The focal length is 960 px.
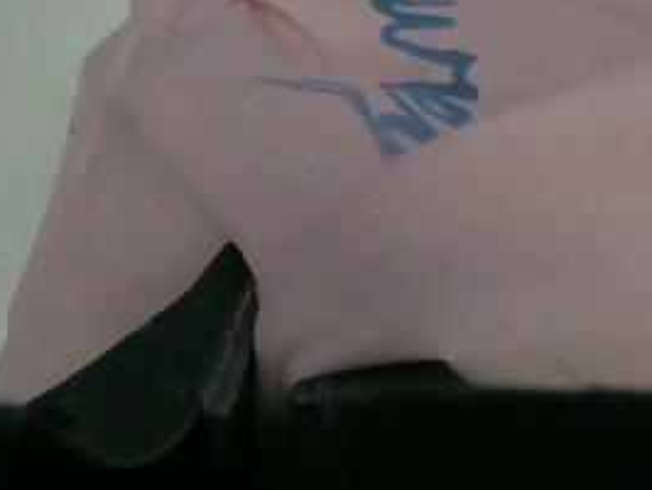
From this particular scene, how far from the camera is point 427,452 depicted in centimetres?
3.4

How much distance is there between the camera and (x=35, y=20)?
13.86 inches

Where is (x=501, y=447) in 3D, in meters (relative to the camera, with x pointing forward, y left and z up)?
(0.034, -0.006, -0.007)

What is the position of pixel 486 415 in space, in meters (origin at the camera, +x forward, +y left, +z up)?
(0.035, -0.006, -0.006)

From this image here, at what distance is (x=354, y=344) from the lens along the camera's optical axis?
0.095m

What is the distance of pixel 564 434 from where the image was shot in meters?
0.034

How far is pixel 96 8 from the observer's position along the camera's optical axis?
0.352m

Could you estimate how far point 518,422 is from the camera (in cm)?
3.5

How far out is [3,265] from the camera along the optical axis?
0.354 meters

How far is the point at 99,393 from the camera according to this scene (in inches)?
3.27

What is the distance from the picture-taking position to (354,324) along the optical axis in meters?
0.100
